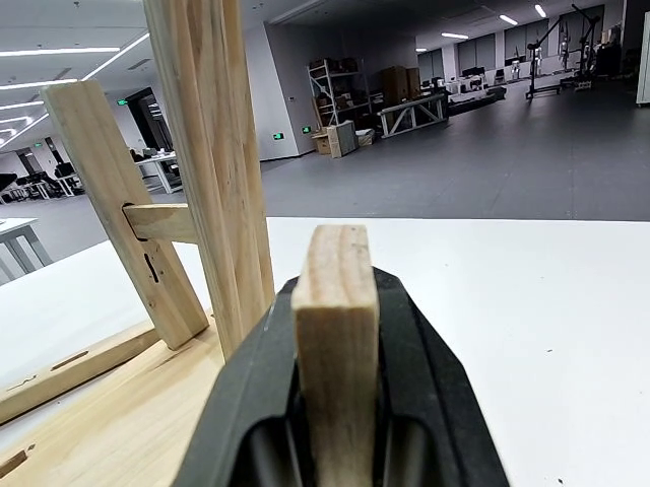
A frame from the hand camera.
Question: Please estimate how far the spot at (191, 413) lies from the spot at (129, 373).
Options: 5 centimeters | 9 centimeters | 3 centimeters
Answer: 9 centimeters

Question: What's the depth of the spot at (152, 244) in this frame?
Options: 17 centimeters | 25 centimeters | 37 centimeters | 11 centimeters
Answer: 25 centimeters

Question: Say whether the spot at (45, 347) sits closer to the lens than the spot at (506, 296) does.
Options: No | Yes
Answer: No

Question: Judging from the image, how far is the spot at (26, 332) from the spot at (45, 347)?
Options: 28 centimeters | 10 centimeters | 16 centimeters | 6 centimeters
Answer: 10 centimeters

Question: In this picture, how far from the camera is the spot at (191, 413)?
Options: 13 centimeters | 20 centimeters | 8 centimeters
Answer: 20 centimeters

Question: How far is the spot at (129, 373) from me, looking through this camera?
Options: 49 centimeters | 25 centimeters
Answer: 25 centimeters

